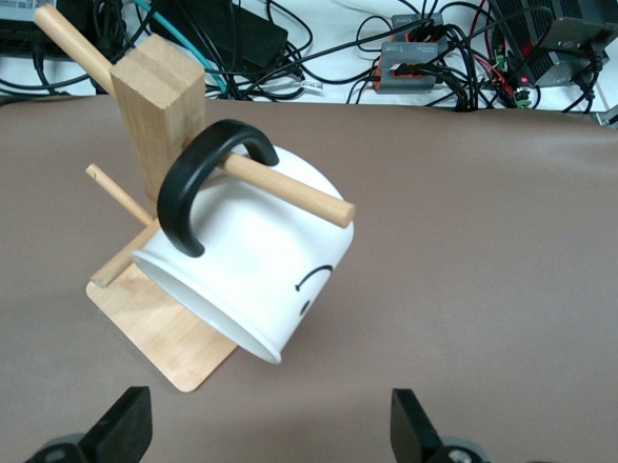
up/down in my cam frame to face the upright post at (157, 105)

Up

Where in the image do you see the cup, and how far from the camera (in cm)?

(251, 263), 19cm

